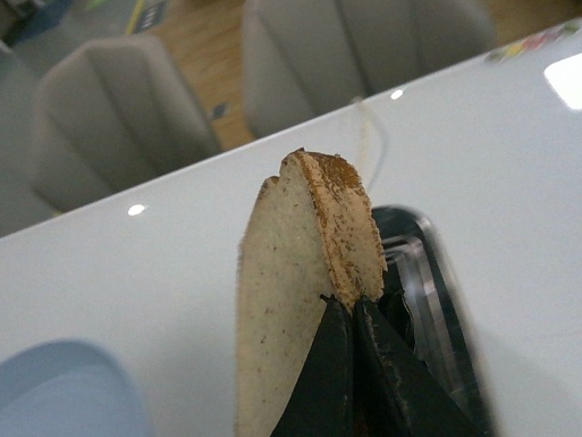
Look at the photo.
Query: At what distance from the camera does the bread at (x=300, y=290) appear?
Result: About 123 mm from the camera.
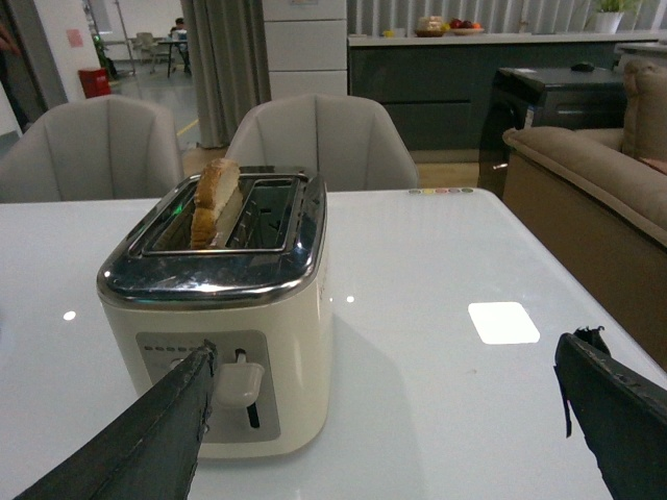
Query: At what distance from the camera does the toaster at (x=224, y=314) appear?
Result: About 251 mm from the camera.
